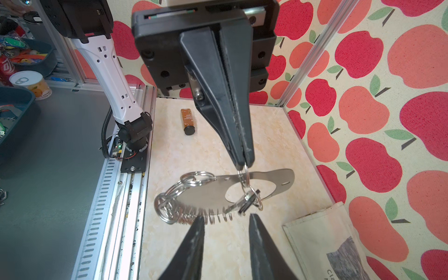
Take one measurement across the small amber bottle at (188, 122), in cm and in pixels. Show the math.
True size ≈ 11.0 cm
Opposite edges: (186, 108), (190, 134)
Size in the image = √((190 - 186)² + (134 - 108)²) = 26 px
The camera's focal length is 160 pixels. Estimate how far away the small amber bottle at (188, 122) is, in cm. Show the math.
Distance from the camera = focal length · true size / size in the image = 160 · 11.0 / 26 = 67.7 cm
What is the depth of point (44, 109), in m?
0.548
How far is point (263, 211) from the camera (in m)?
0.549
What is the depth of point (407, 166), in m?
0.480
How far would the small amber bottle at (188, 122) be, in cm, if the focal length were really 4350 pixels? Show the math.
Distance from the camera = focal length · true size / size in the image = 4350 · 11.0 / 26 = 1840.4 cm
